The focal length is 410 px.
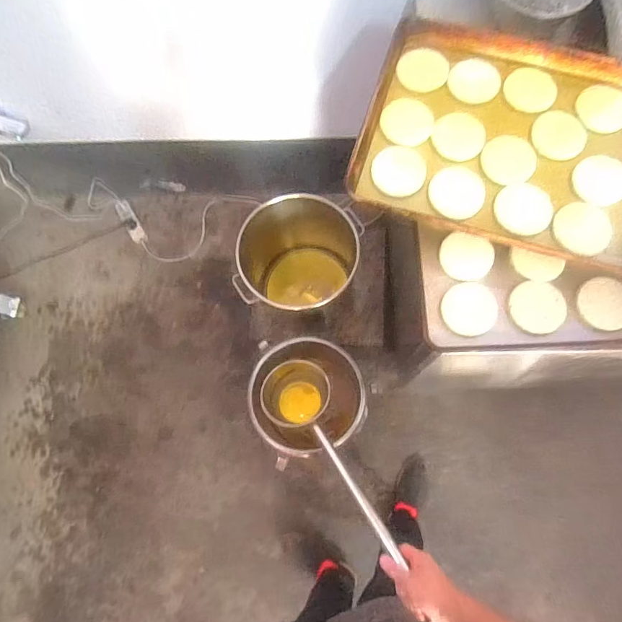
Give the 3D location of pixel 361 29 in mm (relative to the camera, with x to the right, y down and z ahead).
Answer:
(131, -686, 1066)

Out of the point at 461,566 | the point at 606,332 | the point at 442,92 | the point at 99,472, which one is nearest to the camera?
the point at 606,332

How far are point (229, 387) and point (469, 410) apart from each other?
0.851 meters

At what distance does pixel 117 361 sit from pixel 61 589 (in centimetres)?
77.8

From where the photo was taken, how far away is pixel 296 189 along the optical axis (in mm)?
1638

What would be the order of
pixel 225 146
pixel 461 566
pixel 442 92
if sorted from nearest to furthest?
1. pixel 442 92
2. pixel 461 566
3. pixel 225 146

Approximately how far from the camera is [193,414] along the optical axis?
1475 millimetres

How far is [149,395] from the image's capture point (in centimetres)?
151.7

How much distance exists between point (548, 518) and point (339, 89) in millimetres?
1515

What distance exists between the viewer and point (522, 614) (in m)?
1.159

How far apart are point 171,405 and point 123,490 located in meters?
0.327

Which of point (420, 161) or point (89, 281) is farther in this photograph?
point (89, 281)

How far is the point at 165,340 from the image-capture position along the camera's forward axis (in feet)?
5.154

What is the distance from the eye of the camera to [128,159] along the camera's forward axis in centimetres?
165.9

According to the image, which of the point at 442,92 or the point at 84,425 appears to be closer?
the point at 442,92

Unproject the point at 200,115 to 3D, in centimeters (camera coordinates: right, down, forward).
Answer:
(-37.9, -67.5, 152.4)

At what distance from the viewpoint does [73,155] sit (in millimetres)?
1614

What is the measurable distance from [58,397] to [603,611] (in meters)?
2.018

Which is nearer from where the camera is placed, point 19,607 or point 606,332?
point 606,332

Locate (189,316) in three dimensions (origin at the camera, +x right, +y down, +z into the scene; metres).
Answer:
(-0.456, 0.030, 1.593)

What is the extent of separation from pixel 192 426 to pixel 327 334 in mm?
586

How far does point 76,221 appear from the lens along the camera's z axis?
1737 millimetres

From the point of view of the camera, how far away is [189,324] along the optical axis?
5.170 feet
